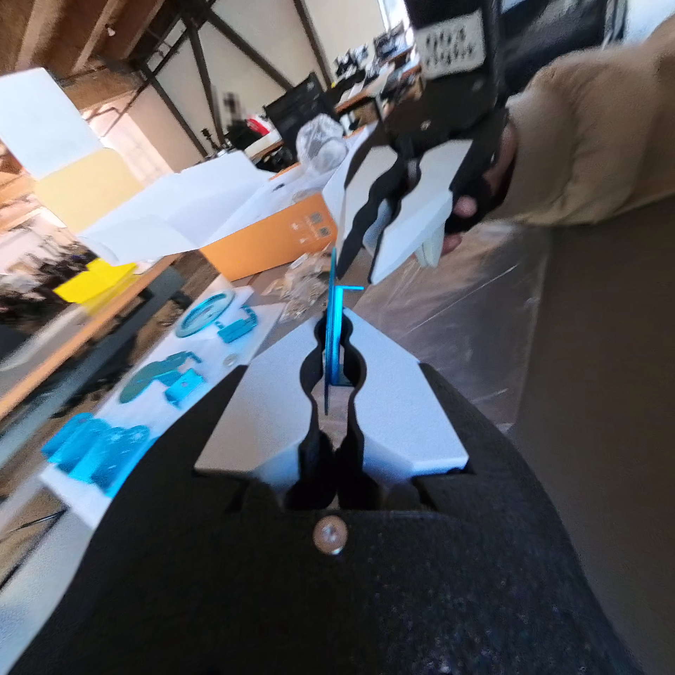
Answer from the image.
How far away does pixel (367,219) sit from the point where this was shot?
Answer:
7.2 inches
Given the thin blue metal plate at pixel (331,350) and the beige sleeve at pixel (584,146), return the one farther from the camera.
Answer:
The beige sleeve
From this vantage point, how far off is the orange box at pixel (263,248)?
Answer:
20.1 inches
Guess how far pixel (203,242) is from the lens.
Answer:
22.9 inches
Work out how far pixel (15,387) is from the camera's viewpoint.
Answer:
32.2 inches
Give me the depth of pixel (662,164).
Answer:
8.9 inches
Say the depth of pixel (313,338).
Answer:
4.3 inches
Estimate how far pixel (514,297) lies from the orange box at pixel (263,248) in the physical scene.
Answer:
16.2 inches
